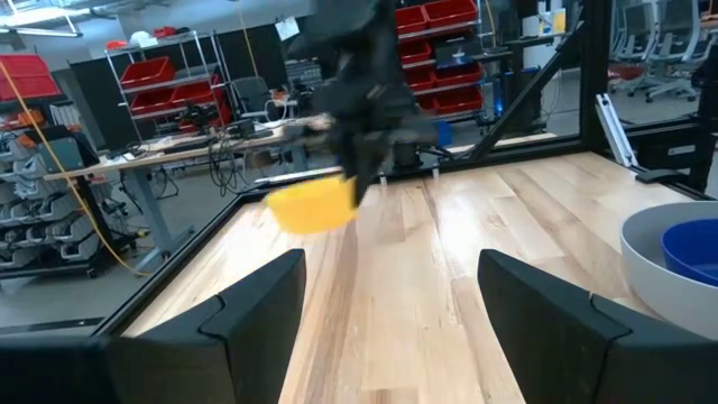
The larger pale grey bowl seen at [679, 297]: lateral and vertical shift needed to align the TCP? I need it in inches. Getting the TCP in line with the larger pale grey bowl seen at [679, 297] takes 9.4 inches to the right and 4.3 inches down.
How far must you still advance to be level with the larger pale grey bowl seen at [679, 297]? I need it in inches. Moving straight along its axis, the tool tip reaches the level of the larger pale grey bowl seen at [679, 297] after 5.7 inches.
